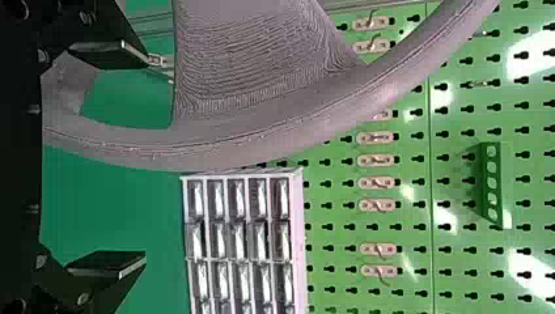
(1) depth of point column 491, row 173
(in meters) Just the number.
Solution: 0.541
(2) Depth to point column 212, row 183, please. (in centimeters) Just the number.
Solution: 53.8
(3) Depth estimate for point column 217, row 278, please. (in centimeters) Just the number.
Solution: 54.7
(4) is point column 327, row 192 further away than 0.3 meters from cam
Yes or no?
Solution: yes
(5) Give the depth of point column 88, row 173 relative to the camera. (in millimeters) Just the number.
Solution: 352
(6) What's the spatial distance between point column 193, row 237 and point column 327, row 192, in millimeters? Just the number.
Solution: 304
